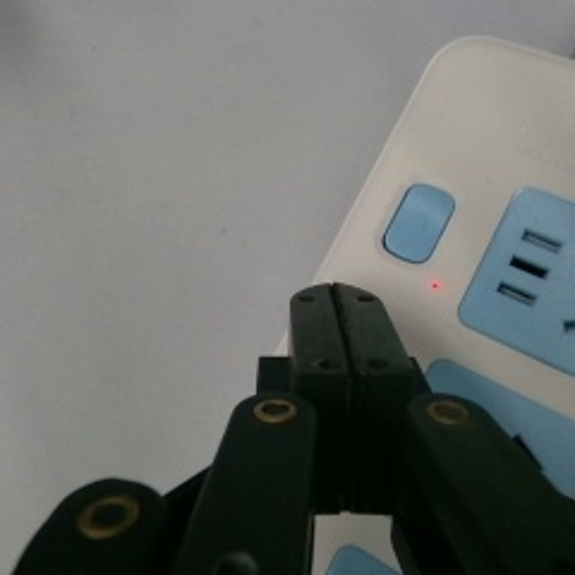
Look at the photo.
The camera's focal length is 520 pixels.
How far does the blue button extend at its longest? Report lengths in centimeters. Around 1.8 cm.
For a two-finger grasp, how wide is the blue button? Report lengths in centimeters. Around 1.2 cm.
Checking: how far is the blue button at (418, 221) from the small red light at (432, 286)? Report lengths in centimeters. Around 1.5 cm.
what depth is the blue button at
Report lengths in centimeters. Around 11.7 cm.
